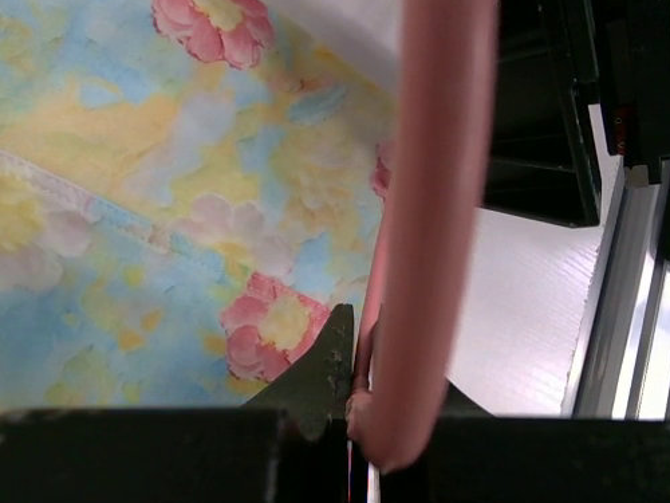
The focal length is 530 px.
- More than 82 mm between the camera and the spot at pixel [211, 43]?
- yes
- More than 210 mm between the camera and the spot at pixel [653, 27]?
- no
- More than 200 mm between the camera and the spot at pixel [570, 133]?
- no
- More than 100 mm between the camera and the spot at pixel [630, 317]?
- yes
- More than 400 mm between the camera and the spot at pixel [481, 291]?
- no
- More than 100 mm between the camera and the spot at pixel [232, 381]?
- yes
